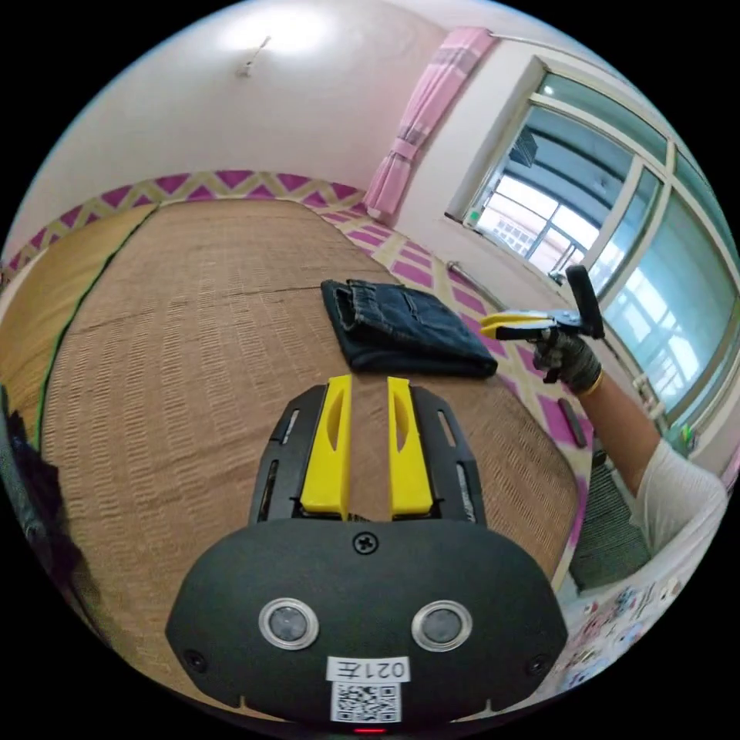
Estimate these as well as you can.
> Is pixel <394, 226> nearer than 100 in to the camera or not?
Yep
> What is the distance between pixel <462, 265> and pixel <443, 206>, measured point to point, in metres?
0.529 m
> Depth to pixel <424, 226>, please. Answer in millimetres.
1517 mm
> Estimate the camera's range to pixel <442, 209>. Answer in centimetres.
135.4 cm
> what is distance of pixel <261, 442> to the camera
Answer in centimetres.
30.0 cm
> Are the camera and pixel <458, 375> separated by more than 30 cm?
Yep
